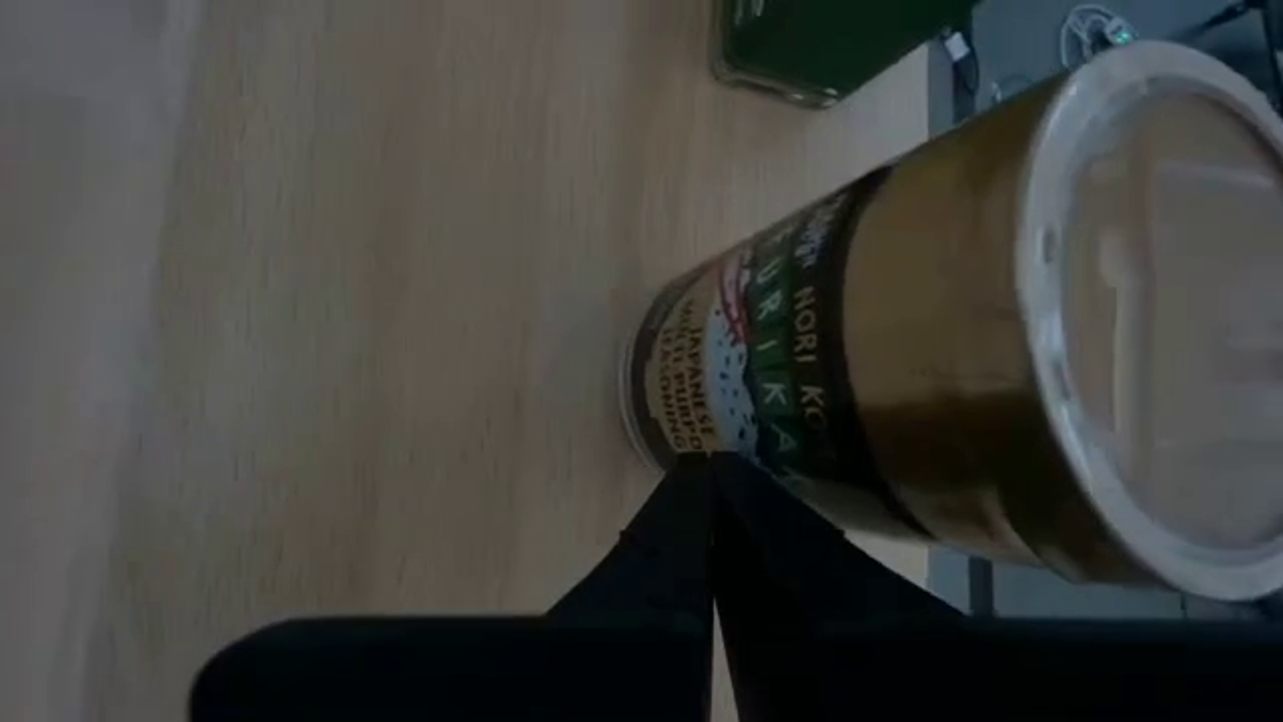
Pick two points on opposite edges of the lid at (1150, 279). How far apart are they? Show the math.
True size ≈ 5.7 cm
Edges: (1150, 45), (1150, 568)
Size in the image = 568 - 45 = 523 px
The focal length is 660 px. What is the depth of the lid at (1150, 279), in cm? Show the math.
Distance = focal length × true size / size in the image = 660 × 5.7 / 523 = 7.2 cm
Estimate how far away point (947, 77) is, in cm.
153.7
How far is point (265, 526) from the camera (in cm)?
12.6
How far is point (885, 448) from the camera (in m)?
0.081
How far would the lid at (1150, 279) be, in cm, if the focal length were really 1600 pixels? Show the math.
Distance = focal length × true size / size in the image = 1600 × 5.7 / 523 = 17.4 cm
